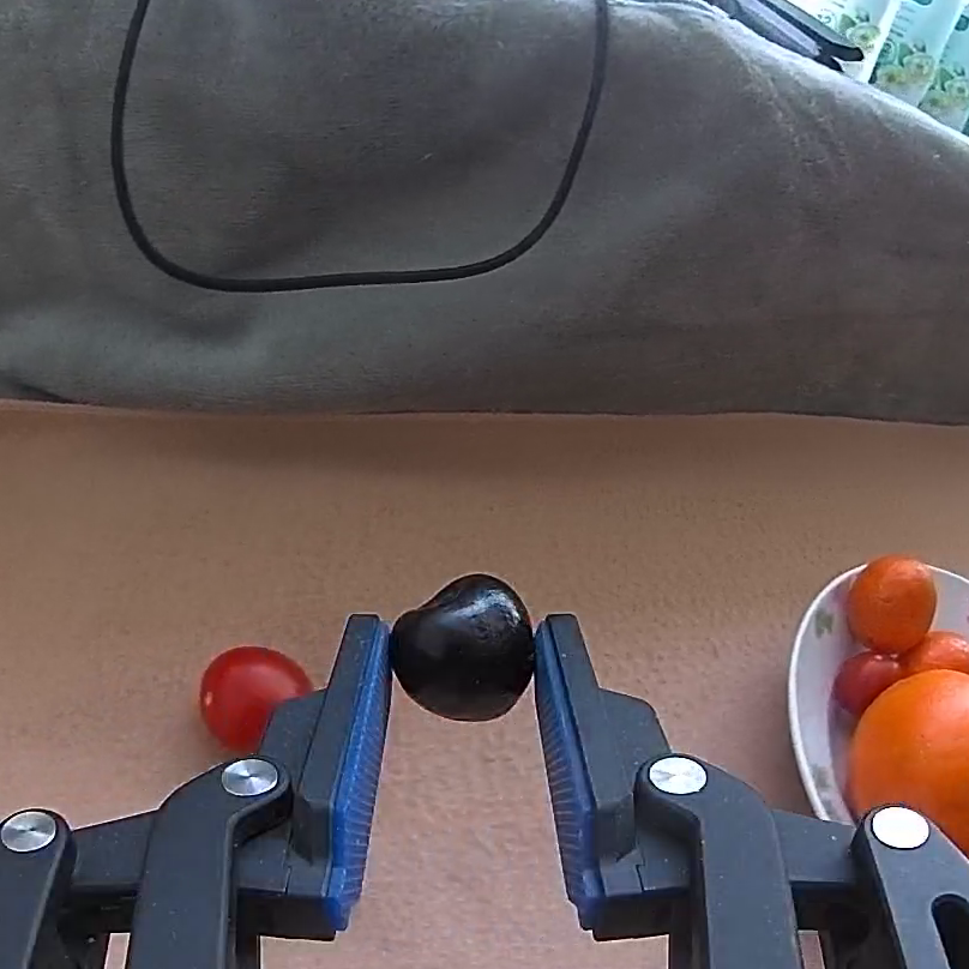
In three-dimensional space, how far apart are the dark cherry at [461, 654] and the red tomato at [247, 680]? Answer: 4 in
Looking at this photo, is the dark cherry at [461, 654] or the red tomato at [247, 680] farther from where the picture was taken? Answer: The red tomato
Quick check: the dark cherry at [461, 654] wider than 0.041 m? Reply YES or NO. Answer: NO
